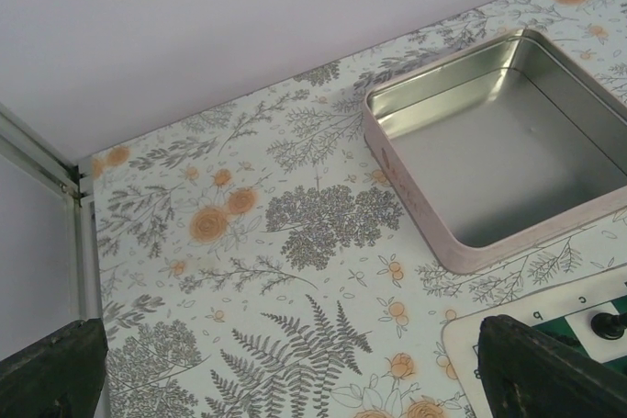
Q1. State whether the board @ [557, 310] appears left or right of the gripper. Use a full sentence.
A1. Aligning the TCP with the board @ [557, 310] requires a shift to the right.

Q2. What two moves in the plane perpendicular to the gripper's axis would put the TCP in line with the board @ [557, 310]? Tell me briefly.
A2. You'd move 211 mm right and 139 mm down.

